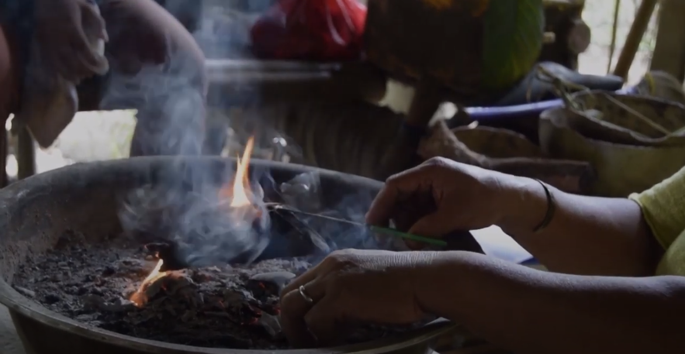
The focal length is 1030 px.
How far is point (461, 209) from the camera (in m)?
1.115
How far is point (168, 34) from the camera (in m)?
1.538
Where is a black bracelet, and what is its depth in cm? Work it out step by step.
Location: (549, 209)
Edges: (543, 229), (546, 185)
Span in pixels = √((546 - 543)² + (229 - 185)²) = 44 px
Real span ≈ 5.0 cm
Depth = focal length × real span / span in pixels = 1030 × 5.0 / 44 = 117.0 cm
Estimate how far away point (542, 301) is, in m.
0.938
